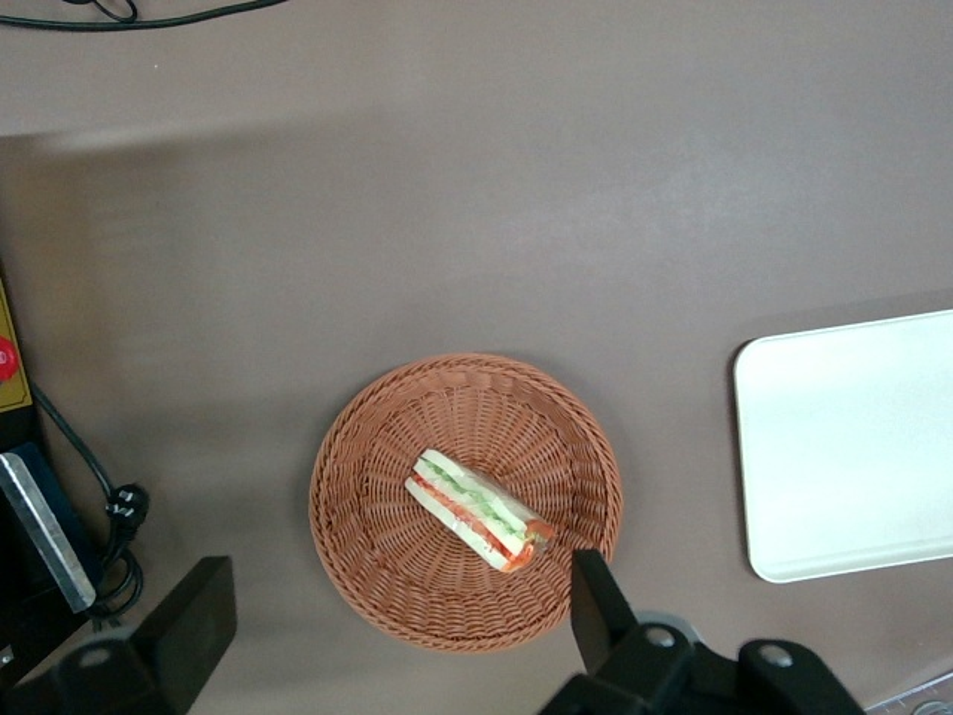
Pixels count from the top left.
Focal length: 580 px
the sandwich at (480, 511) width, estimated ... 5.5cm.
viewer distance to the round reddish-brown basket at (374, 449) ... 57.7cm.
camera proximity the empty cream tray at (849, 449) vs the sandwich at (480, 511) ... The sandwich.
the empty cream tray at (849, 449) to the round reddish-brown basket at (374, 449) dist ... 49.4cm.
